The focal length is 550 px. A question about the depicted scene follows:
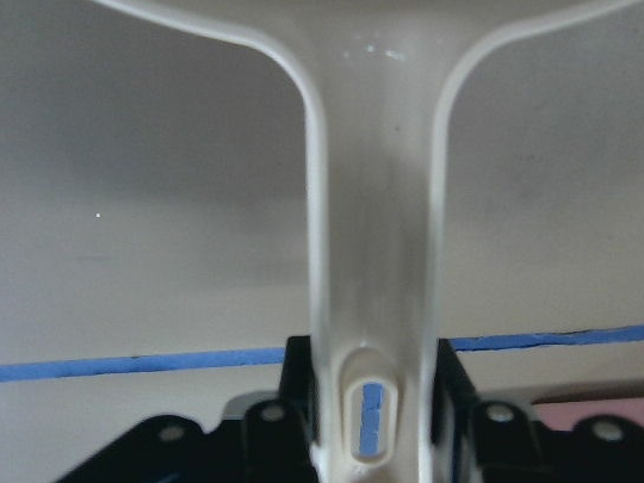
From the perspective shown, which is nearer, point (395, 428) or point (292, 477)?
point (292, 477)

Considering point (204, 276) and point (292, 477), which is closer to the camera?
point (292, 477)

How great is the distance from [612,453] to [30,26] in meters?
0.190

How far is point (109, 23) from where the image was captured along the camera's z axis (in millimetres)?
171

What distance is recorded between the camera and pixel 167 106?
18.6cm

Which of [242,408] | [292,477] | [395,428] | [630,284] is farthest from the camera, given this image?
[630,284]

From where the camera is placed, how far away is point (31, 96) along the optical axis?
18.1 cm

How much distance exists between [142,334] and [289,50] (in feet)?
0.458

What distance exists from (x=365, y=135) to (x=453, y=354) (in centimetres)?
6.5

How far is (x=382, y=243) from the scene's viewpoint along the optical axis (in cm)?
15.8

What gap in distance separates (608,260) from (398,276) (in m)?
0.123

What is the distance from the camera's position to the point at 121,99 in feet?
0.602

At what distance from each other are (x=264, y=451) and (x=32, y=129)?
0.479ft

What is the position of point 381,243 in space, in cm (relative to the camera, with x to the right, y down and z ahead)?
(1.7, 0.1, 15.8)

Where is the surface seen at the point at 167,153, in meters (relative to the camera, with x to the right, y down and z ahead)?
(-0.054, -0.031, 0.194)

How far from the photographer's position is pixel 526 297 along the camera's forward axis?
0.776 ft

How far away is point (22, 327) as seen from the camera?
8.87 inches

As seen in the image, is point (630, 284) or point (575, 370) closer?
point (630, 284)

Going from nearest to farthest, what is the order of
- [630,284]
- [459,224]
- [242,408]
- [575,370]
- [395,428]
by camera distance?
[242,408] < [395,428] < [459,224] < [630,284] < [575,370]

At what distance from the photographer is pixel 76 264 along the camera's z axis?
0.698 ft

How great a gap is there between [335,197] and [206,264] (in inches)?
3.19

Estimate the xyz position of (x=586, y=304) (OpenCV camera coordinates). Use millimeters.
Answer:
(116, 28, 241)

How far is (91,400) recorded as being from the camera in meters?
0.247
